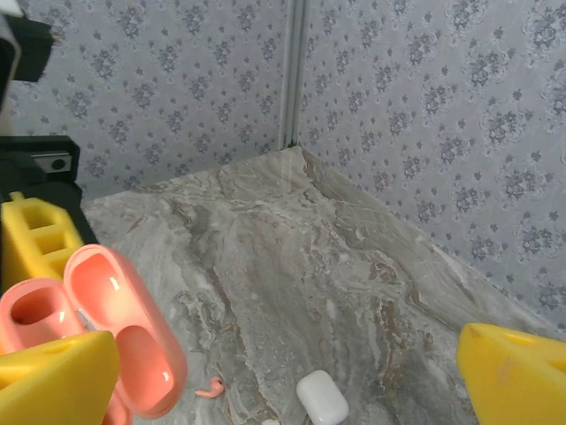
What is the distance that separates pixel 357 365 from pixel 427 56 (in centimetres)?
48.5

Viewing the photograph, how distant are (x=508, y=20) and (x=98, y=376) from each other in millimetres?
583

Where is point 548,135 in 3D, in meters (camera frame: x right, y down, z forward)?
(0.350, -0.102, 0.452)

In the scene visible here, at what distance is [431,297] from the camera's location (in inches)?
20.87

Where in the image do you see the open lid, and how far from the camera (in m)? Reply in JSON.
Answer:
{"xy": [124, 341], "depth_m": 0.109}

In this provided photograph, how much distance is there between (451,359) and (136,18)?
73.4cm

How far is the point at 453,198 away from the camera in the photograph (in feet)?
1.96

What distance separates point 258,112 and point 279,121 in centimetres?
7.6

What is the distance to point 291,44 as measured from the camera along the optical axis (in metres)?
0.79

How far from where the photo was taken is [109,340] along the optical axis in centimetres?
9.0

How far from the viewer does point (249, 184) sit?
2.433 feet

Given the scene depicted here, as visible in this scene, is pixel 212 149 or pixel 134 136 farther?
pixel 212 149

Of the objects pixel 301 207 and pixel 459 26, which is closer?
pixel 459 26

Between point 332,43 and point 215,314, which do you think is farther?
point 332,43

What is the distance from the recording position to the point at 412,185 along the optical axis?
0.66 metres

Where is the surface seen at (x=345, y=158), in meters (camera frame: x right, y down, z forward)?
(0.141, -0.126, 0.795)

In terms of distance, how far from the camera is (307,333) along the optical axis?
1.536ft

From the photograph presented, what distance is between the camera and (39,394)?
66 mm
